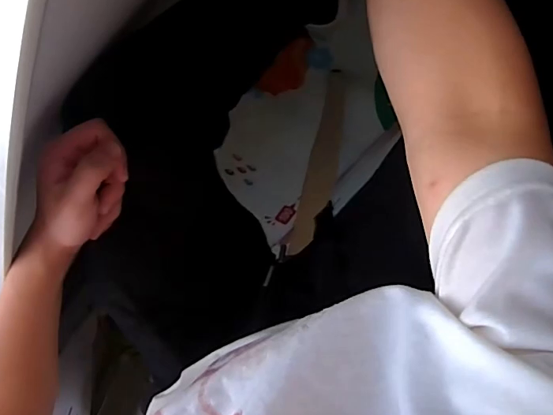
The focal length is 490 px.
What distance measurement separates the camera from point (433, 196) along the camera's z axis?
239mm

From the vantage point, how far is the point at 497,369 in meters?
0.170

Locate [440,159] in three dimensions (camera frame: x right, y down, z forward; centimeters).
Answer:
(8.6, -2.3, 24.1)

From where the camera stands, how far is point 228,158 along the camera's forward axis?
106.4cm

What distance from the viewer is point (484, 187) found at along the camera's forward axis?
0.208 meters

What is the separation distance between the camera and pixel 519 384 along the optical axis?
0.158 meters

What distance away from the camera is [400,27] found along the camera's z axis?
0.839ft

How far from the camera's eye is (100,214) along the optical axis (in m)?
0.347

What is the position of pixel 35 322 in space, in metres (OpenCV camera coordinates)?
(-0.185, 0.095, 0.337)

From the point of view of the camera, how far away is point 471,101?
0.770 ft

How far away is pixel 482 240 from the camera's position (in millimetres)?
204

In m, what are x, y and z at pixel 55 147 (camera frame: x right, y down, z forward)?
(-0.162, -0.041, 0.327)

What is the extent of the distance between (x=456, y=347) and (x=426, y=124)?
0.122 metres
